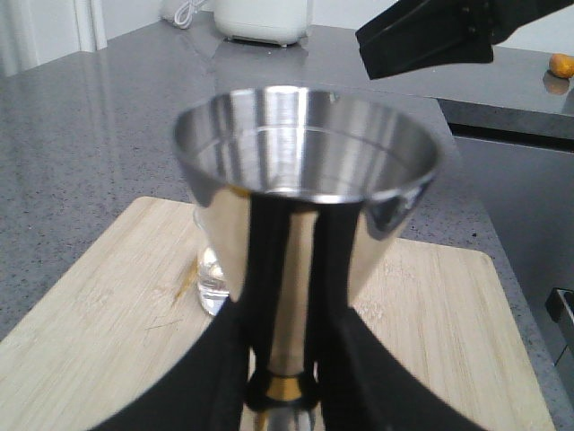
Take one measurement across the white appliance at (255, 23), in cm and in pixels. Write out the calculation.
Physical span ~ 20.2 cm
Endpoints: (216, 23), (309, 23)
Apparent span = 309 - 216 = 93 px
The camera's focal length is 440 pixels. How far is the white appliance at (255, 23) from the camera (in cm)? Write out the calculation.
Depth = focal length * physical span / apparent span = 440 * 20.2 / 93 = 95.6 cm
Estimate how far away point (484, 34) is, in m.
0.253
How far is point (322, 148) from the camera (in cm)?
10.6
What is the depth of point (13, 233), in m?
0.335
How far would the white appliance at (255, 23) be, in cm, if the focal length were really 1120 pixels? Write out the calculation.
Depth = focal length * physical span / apparent span = 1120 * 20.2 / 93 = 243.3 cm
